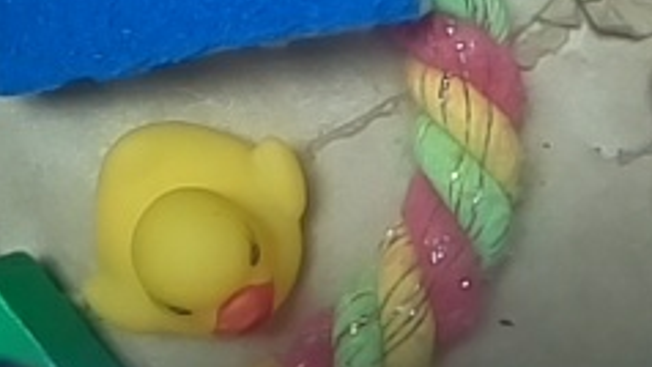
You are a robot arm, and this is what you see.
Question: If this camera image were flipped horizontally twice, which side of the yellow duck would the green block at <6, 310> be on: right or left?
Answer: Left

Question: Suppose the yellow duck was accidentally set down in the green block at <6, 310>'s spot. To return it, should it go left or right in this view?
Answer: Right

